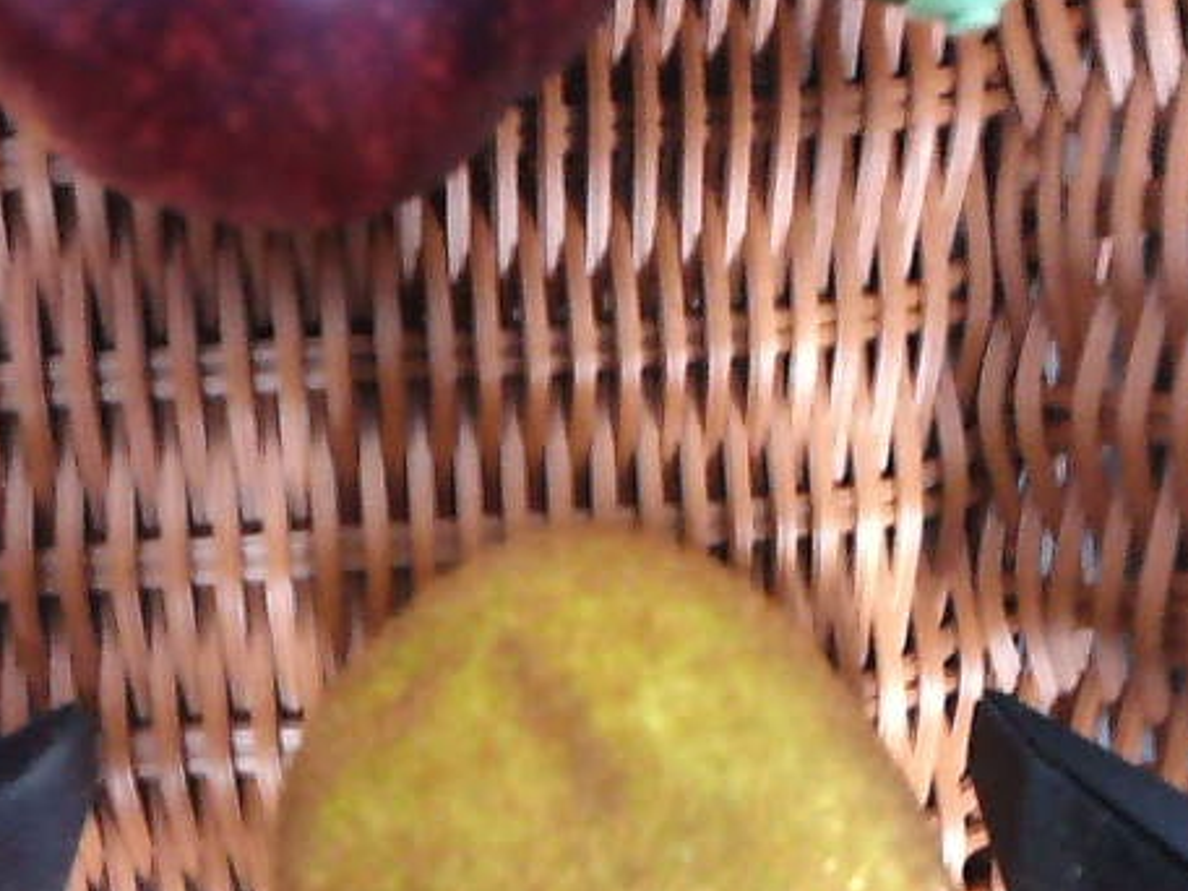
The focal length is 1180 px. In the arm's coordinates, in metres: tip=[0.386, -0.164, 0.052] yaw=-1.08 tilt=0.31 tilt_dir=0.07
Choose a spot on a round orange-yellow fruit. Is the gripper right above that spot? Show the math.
Round orange-yellow fruit: at (623, 824)
Where the gripper would land: (547, 731)
Gap right in the image ~ 0.001 m
Gap up in the image ~ 0.003 m
Image right, in the arm's axes = (cos(yaw), sin(yaw)) = (cos(-1.08), sin(-1.08)) = (0.471, -0.882)
Image up, in the arm's axes = (-sin(yaw), cos(yaw)) = (0.882, 0.471)
Move = gap right * image right + gap up * image up = 0.001 * (0.471, -0.882) + 0.003 * (0.882, 0.471) = (0.003, 0.001) m
Goal = tip + move = (0.386, -0.164) + (0.003, 0.001) = (0.389, -0.163) m
Distance to move = sqrt(0.003**2 + 0.001**2) = 0.003 m
Lined up (within 0.02 m)? 0.003 < 0.02, so yes
